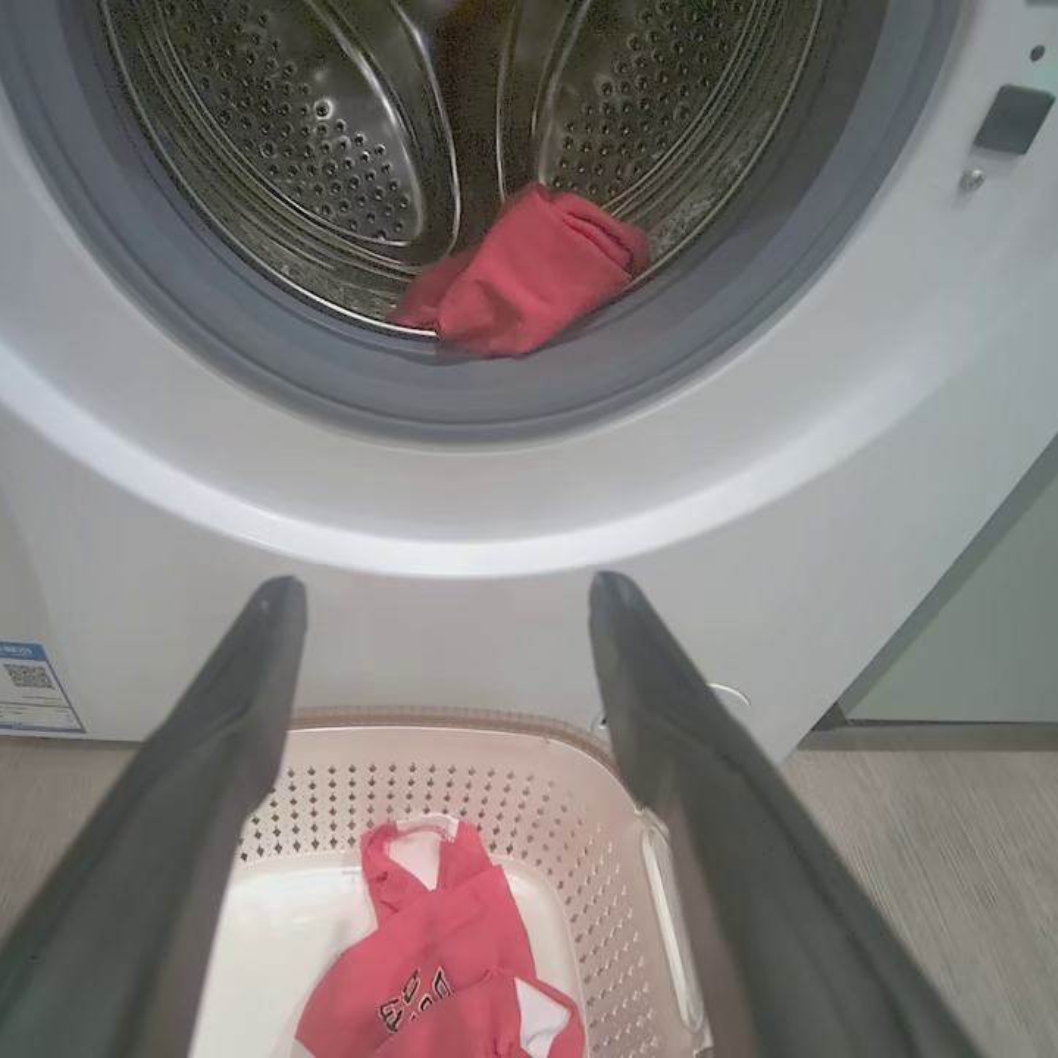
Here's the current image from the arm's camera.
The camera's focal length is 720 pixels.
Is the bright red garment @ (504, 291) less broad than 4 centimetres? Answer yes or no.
no
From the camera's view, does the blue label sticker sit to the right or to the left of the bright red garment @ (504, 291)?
left
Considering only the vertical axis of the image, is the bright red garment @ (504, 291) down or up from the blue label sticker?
up
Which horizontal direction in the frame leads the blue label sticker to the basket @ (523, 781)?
right
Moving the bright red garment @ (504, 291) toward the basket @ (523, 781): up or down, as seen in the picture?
down
